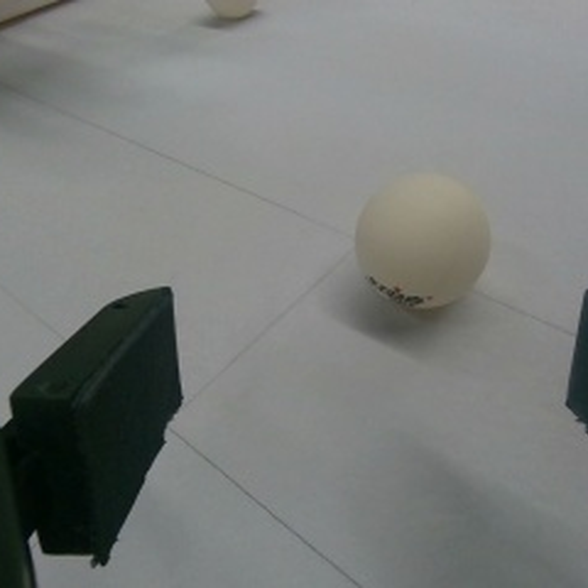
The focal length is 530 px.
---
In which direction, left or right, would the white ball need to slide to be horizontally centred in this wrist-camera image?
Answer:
left
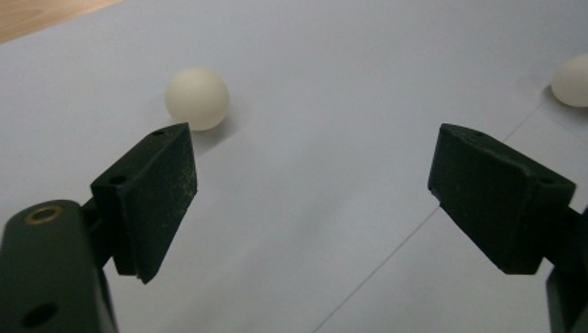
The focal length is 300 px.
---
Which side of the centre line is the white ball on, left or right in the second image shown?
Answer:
left
